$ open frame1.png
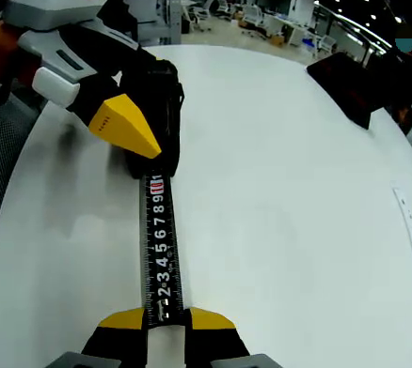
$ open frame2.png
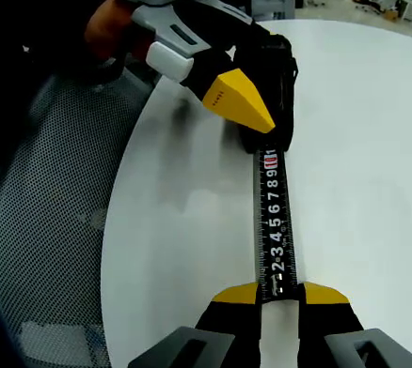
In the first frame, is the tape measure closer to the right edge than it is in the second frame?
No

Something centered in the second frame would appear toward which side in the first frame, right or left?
Left

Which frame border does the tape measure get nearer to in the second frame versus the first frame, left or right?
Right

